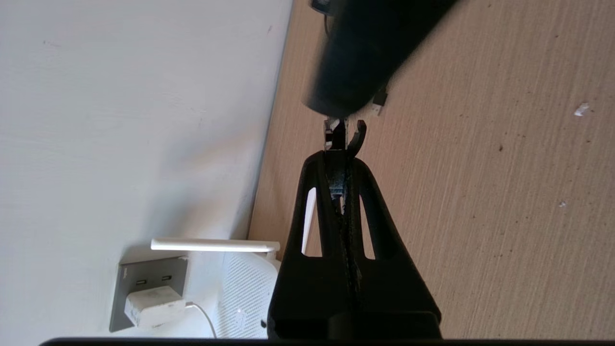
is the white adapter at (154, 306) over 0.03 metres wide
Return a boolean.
true
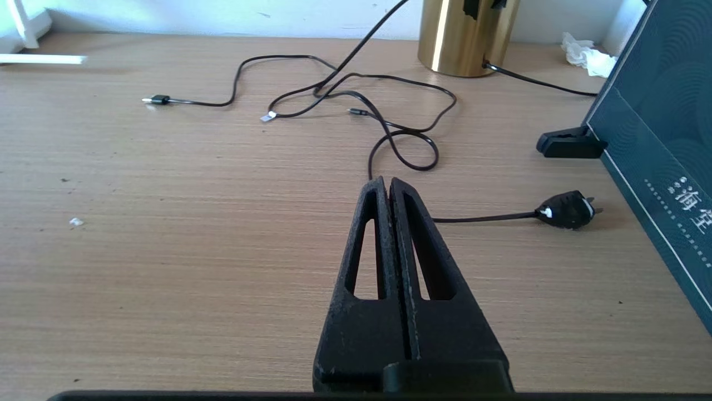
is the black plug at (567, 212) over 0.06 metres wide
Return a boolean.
false
